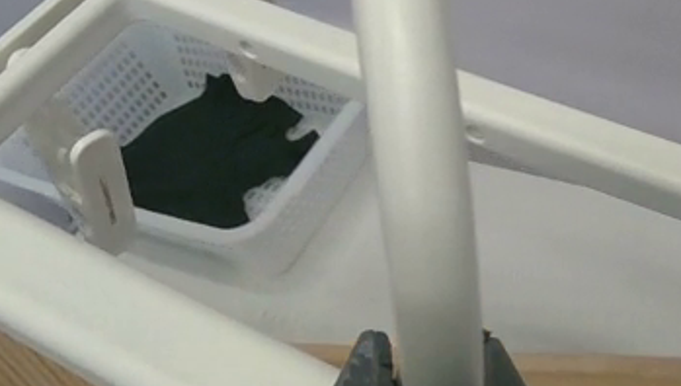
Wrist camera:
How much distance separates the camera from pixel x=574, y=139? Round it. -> 21 cm.
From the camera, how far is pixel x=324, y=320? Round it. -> 72 cm.
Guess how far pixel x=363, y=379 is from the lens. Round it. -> 11 cm.
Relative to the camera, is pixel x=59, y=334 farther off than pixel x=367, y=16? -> Yes.
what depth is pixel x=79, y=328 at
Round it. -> 17 cm.
